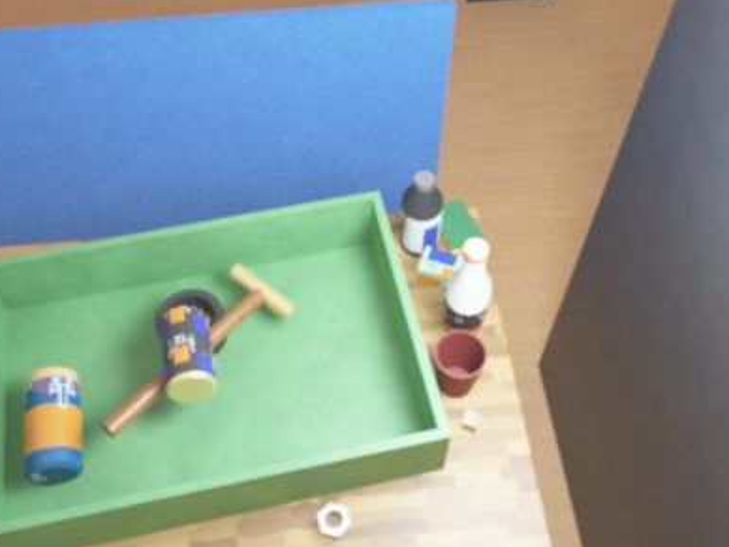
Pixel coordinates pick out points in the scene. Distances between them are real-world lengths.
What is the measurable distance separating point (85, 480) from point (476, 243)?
616 mm

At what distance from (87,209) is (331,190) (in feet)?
1.777

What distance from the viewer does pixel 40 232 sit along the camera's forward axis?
188.3cm

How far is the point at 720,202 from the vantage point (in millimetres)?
1000

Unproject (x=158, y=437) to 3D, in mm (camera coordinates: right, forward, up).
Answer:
(-288, 1164, -229)

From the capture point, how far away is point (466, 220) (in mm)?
1333

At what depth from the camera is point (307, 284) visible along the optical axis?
4.265 feet

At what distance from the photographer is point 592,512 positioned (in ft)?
5.320

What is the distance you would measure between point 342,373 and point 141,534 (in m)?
0.349

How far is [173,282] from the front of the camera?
1.303 m

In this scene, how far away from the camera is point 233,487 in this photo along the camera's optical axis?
1.022 metres

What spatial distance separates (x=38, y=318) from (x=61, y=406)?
208 mm

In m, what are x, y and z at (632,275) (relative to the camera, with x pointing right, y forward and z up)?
(0.420, 1.305, -0.003)

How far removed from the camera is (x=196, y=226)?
1.217m

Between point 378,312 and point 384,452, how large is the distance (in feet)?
0.943

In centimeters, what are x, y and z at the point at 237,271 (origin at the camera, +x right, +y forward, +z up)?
(-19.0, 123.8, 0.3)

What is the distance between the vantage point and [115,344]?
1243 millimetres
